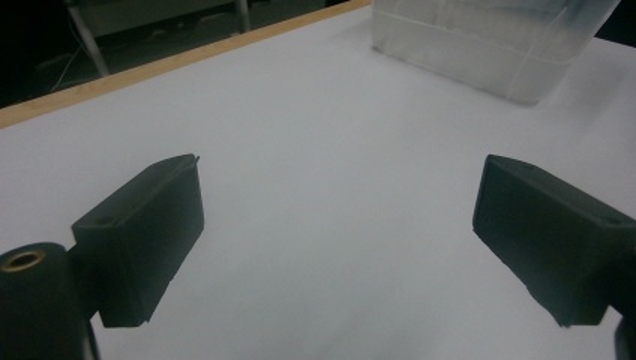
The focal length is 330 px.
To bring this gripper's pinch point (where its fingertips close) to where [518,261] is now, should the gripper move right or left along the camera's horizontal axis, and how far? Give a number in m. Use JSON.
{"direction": "right", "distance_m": 0.046}

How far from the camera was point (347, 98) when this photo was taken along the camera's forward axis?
0.34m

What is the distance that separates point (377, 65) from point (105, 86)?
0.32 metres

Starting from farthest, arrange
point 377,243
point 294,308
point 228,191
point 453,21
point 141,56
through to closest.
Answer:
point 141,56 → point 453,21 → point 228,191 → point 377,243 → point 294,308

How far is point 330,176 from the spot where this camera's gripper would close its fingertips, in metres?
0.16

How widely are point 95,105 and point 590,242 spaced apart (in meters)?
0.39

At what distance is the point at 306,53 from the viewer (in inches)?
16.37

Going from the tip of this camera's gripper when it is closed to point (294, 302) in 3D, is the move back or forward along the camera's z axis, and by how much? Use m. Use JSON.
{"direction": "forward", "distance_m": 0.083}

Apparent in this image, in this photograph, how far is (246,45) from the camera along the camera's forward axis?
0.43m

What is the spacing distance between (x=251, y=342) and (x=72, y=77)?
1854 mm

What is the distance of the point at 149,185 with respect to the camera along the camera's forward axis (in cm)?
7.8

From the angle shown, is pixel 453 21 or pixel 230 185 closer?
pixel 230 185

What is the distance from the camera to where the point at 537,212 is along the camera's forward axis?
7.5 centimetres

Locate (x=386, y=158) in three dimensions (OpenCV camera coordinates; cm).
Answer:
(5.9, -1.9, 28.1)

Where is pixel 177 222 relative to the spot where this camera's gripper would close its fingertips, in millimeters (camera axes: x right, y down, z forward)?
(-41, 16, -25)

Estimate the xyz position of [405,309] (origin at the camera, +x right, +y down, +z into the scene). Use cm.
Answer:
(5.1, 7.5, 18.9)

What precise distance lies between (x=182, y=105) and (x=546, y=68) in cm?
35.9

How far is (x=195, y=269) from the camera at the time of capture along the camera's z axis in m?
0.20

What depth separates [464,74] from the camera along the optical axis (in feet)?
1.19

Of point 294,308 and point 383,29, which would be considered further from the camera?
point 383,29

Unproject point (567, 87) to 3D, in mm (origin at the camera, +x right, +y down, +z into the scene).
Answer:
(289, -107, 374)

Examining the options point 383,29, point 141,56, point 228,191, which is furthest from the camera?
point 141,56

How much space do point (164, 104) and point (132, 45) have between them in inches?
72.42

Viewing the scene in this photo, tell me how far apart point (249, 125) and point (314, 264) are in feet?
0.52

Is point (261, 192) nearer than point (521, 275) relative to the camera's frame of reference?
No

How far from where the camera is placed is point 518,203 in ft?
0.26

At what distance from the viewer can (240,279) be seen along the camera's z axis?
19.9cm
